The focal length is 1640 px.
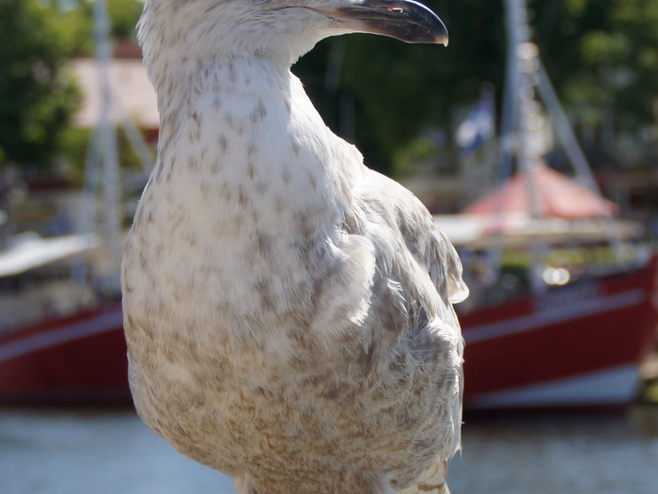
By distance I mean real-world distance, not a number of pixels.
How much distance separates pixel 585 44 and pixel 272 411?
146ft

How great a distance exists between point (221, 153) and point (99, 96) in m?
66.1

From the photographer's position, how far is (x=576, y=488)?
2568cm

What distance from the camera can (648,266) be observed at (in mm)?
33069

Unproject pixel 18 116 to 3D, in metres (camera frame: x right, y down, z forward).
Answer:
(-11.09, -4.67, 59.59)

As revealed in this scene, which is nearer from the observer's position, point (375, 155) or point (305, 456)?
point (305, 456)

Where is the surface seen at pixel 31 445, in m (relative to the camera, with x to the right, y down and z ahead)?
(-6.24, 4.17, 34.89)

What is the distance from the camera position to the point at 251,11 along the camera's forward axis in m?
3.63

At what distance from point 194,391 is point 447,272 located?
0.96 meters

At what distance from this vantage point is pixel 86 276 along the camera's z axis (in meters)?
47.8

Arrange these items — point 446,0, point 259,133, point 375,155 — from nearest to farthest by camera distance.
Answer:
1. point 259,133
2. point 446,0
3. point 375,155

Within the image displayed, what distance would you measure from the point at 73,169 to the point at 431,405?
62.9m

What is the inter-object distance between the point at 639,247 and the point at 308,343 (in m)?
45.6

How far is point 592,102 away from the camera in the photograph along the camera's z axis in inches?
2115

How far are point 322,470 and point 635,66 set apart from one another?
4523 centimetres

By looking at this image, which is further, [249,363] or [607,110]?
[607,110]

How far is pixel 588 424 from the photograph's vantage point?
107 ft

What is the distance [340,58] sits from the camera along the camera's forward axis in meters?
49.1

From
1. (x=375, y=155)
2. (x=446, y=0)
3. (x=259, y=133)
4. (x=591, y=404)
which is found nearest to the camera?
(x=259, y=133)

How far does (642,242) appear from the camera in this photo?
54.3m

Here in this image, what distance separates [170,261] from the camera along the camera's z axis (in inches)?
139

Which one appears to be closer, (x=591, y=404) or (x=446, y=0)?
(x=591, y=404)

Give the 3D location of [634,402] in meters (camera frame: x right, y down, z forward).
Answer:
(6.52, 3.32, 34.84)
